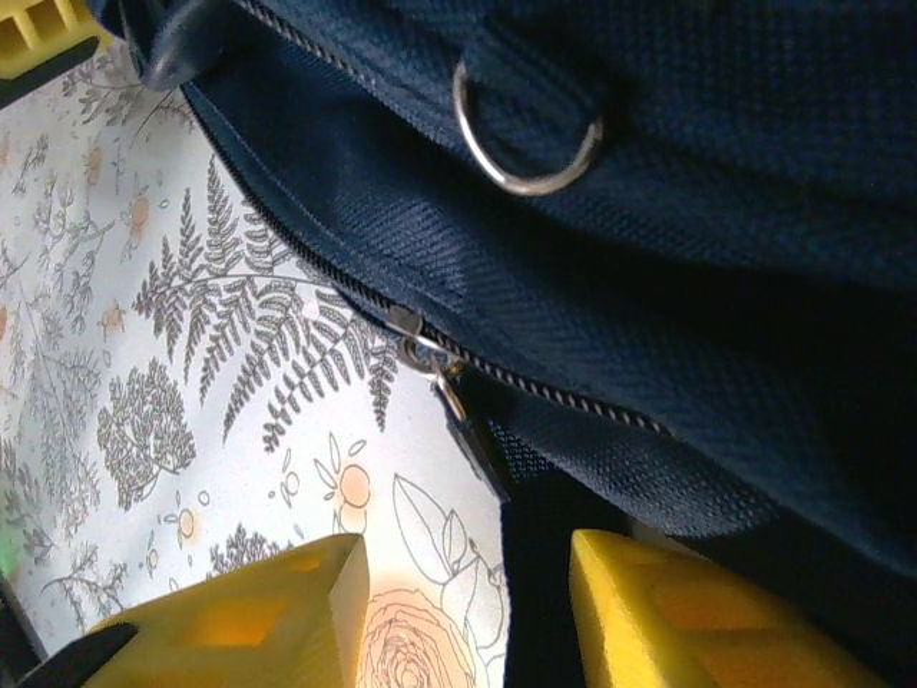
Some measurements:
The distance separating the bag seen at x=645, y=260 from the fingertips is 0.06 m.
